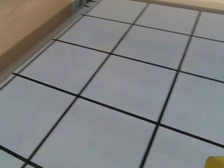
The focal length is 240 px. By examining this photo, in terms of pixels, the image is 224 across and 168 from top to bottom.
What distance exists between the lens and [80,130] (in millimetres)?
250

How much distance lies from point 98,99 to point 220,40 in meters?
0.228

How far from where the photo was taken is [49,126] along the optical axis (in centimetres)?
25.3

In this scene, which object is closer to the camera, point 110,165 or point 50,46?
point 110,165

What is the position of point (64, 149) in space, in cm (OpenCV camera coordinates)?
(-4.8, 6.6, 23.2)

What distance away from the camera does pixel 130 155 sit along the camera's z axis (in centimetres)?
23.1

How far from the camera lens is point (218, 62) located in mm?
346

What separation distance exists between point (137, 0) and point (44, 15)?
0.199 metres

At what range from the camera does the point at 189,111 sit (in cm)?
27.6

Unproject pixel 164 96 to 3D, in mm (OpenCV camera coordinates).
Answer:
(62, 15, 293)

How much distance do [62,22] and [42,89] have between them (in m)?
0.282

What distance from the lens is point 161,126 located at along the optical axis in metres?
0.258

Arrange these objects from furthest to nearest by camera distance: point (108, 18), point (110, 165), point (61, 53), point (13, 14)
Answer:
1. point (108, 18)
2. point (13, 14)
3. point (61, 53)
4. point (110, 165)

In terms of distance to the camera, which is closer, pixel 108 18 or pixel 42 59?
pixel 42 59

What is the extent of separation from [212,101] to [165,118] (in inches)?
2.52

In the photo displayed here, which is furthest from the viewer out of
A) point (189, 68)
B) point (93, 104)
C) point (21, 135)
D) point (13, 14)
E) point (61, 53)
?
point (13, 14)

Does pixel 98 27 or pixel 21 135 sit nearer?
pixel 21 135

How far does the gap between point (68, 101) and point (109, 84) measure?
60 millimetres

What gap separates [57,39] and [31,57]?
0.200ft

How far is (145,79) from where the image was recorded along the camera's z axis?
31.6cm

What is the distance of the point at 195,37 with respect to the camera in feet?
1.294

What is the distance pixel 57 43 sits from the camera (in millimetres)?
380

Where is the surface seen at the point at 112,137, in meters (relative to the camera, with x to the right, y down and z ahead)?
(0.000, 0.055, 0.245)
